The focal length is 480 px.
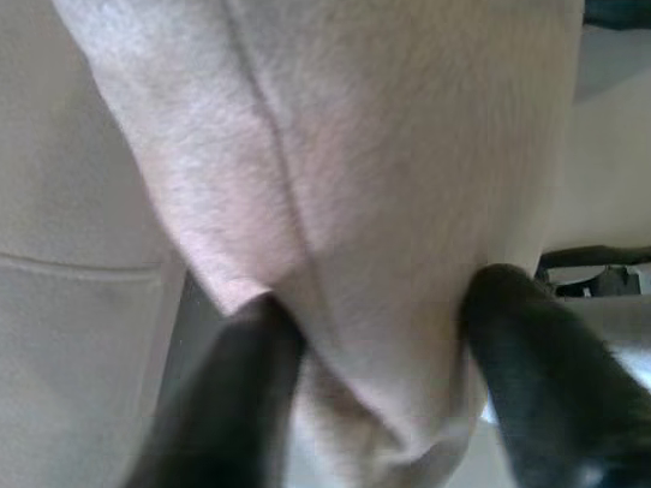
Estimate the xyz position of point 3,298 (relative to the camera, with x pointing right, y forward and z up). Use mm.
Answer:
(-155, 233, -26)

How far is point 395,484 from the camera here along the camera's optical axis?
0.108 metres

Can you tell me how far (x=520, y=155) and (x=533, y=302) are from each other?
1.16 inches

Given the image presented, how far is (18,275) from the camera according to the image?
23.1cm

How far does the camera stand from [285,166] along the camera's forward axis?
6.6 cm

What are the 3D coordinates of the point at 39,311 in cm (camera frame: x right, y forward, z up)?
(-14.2, 24.0, -3.4)

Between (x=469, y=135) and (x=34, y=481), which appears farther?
(x=34, y=481)

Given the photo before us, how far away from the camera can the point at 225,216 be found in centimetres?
7.5

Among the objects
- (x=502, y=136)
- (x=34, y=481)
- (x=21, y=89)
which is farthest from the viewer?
(x=34, y=481)

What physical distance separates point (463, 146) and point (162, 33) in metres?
0.046

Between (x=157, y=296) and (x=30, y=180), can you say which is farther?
(x=157, y=296)

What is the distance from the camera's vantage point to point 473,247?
8.6 cm

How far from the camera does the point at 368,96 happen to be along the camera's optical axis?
0.064 metres

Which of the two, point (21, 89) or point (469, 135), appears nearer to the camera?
point (469, 135)

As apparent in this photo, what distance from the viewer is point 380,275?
7.7cm

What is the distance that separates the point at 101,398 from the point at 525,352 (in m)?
0.266

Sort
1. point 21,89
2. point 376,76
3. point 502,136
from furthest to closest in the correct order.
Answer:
1. point 21,89
2. point 502,136
3. point 376,76

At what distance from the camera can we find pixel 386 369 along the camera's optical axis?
0.285 ft

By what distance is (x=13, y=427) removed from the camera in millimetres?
252

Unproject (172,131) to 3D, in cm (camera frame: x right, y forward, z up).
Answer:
(-2.2, 7.0, 1.6)

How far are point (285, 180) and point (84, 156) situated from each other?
0.615 ft

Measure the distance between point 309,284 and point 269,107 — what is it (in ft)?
0.092

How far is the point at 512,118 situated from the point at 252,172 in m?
0.047
